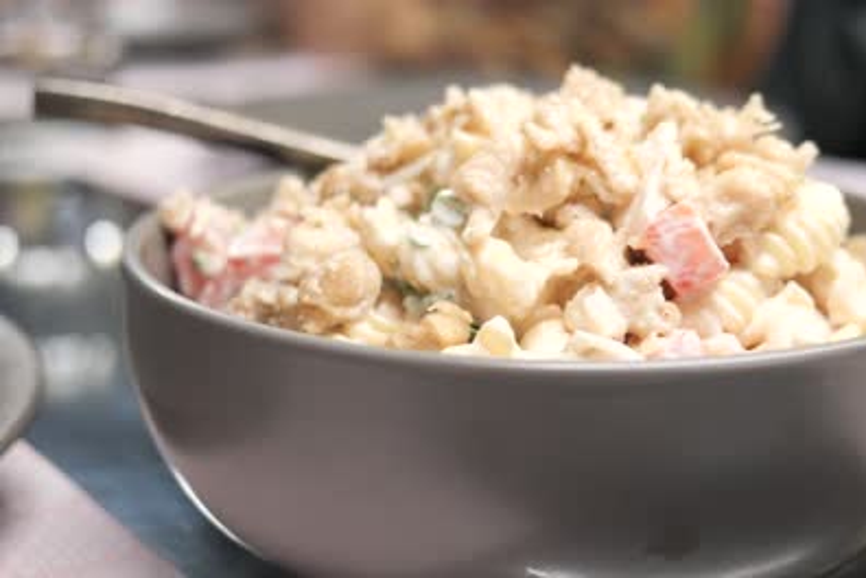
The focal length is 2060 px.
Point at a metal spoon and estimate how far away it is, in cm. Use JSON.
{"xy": [184, 121], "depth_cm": 45.4}
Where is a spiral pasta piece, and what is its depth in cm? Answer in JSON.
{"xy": [799, 233], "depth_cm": 38.6}
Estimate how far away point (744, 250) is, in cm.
38.7
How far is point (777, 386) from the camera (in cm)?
33.3
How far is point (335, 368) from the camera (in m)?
0.33
